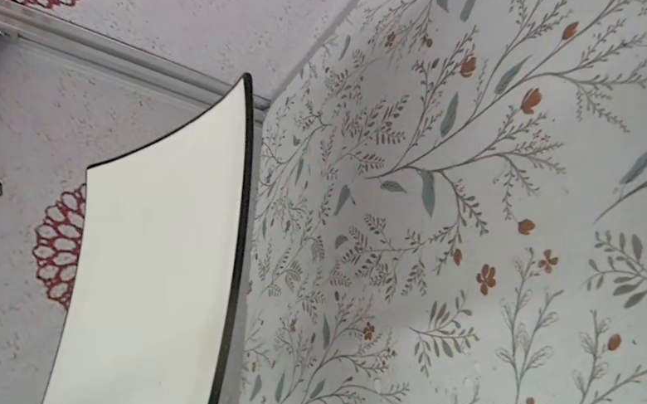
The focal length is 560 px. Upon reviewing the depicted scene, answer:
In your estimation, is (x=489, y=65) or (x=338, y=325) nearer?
(x=489, y=65)

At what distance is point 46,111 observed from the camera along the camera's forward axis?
2.289ft

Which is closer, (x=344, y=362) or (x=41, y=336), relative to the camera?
(x=344, y=362)

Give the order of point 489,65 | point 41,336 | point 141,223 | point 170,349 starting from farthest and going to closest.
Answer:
1. point 41,336
2. point 489,65
3. point 141,223
4. point 170,349

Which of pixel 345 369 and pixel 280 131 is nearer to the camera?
pixel 345 369

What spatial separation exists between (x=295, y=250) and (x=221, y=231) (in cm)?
31.7

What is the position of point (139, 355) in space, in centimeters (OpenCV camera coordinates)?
(-10.3, 8.1, 30.8)

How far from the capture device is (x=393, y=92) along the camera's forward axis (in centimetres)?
49.0

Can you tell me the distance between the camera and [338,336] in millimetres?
473

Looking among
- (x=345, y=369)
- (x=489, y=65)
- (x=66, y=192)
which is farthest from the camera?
(x=66, y=192)

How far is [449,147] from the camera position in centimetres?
40.2

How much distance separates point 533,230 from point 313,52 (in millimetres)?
428

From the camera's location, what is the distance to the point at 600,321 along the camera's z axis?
0.875ft

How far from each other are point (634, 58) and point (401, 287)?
0.676 ft

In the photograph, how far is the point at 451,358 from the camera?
1.142 feet

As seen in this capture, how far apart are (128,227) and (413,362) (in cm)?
20.8

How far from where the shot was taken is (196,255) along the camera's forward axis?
292 mm

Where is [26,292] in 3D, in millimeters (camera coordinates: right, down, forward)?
(-333, 96, 619)

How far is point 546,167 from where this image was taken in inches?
12.64

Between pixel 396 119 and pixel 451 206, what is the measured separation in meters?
0.117

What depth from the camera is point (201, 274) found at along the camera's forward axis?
285 millimetres

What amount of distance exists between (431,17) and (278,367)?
344 millimetres

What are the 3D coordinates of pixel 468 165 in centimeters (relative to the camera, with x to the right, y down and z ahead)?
(9.8, -2.2, 38.1)
